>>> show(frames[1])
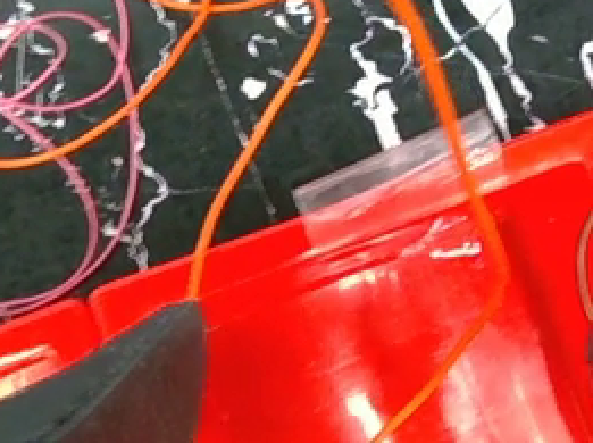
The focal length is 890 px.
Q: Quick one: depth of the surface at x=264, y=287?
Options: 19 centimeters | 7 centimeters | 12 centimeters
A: 19 centimeters
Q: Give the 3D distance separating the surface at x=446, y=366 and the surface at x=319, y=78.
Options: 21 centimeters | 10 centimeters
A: 10 centimeters
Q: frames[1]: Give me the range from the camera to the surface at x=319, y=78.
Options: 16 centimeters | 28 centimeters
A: 28 centimeters
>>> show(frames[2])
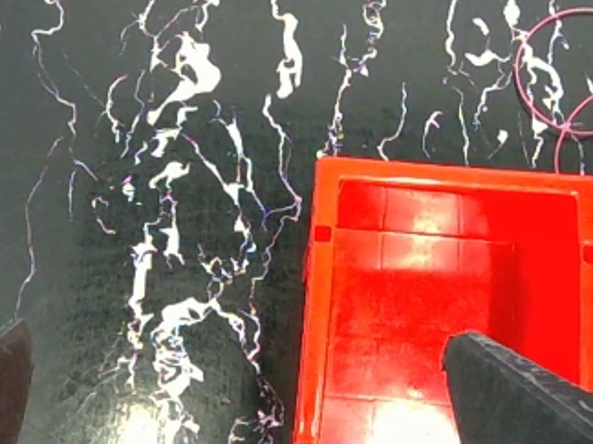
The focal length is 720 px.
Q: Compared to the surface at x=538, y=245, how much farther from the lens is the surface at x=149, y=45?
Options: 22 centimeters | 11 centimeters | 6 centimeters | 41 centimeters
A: 6 centimeters
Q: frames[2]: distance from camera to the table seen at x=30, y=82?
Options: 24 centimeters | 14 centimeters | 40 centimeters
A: 40 centimeters
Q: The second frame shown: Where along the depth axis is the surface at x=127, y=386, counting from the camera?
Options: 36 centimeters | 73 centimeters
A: 36 centimeters
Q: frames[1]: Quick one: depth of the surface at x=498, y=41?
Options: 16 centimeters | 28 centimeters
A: 28 centimeters
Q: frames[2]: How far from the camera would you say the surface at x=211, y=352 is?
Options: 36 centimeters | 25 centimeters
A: 36 centimeters
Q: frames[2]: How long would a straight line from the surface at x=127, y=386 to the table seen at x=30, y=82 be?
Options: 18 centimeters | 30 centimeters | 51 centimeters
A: 18 centimeters
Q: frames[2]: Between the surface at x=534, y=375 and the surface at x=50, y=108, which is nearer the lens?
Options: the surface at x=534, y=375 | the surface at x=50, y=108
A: the surface at x=534, y=375
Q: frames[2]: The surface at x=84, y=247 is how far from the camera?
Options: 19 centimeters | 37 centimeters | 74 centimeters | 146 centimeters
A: 37 centimeters
